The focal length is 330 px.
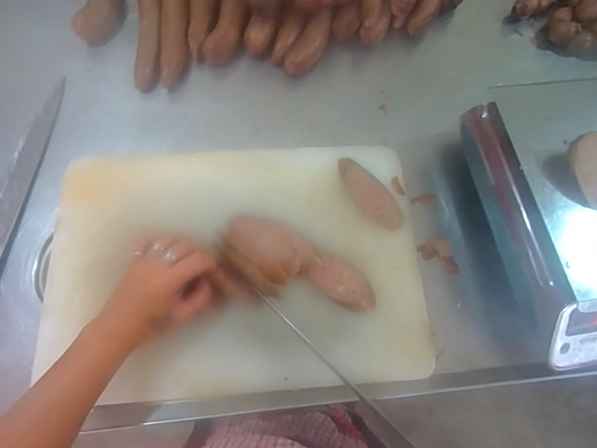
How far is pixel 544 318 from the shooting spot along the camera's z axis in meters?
0.349

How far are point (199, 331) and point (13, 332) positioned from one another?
230mm

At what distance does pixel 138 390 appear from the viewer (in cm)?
35.3

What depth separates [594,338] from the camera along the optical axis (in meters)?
0.355

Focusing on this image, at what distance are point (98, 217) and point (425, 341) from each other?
16.54 inches

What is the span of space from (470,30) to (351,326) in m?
0.555

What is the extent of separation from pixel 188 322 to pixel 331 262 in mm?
179

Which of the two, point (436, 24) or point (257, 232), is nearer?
point (257, 232)

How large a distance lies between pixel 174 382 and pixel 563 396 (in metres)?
1.407

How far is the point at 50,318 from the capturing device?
1.221ft

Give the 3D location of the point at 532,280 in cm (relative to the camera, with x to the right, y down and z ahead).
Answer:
(25.8, 6.2, 36.5)

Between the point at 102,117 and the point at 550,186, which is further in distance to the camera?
the point at 102,117

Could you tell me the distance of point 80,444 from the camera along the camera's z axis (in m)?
1.033

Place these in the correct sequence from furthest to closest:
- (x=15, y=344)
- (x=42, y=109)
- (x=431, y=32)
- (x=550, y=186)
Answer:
(x=431, y=32), (x=42, y=109), (x=15, y=344), (x=550, y=186)

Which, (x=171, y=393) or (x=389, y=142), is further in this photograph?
(x=389, y=142)

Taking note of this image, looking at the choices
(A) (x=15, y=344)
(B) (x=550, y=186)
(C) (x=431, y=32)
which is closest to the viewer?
(B) (x=550, y=186)

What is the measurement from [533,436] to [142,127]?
1368 mm

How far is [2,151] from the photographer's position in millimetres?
455

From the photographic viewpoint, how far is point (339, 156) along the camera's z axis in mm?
450

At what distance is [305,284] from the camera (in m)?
0.386

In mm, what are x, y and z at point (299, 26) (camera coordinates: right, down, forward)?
(2, -309, 517)

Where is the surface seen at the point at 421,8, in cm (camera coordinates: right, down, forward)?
(19.8, -34.6, 53.1)

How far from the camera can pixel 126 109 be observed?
49.2 cm
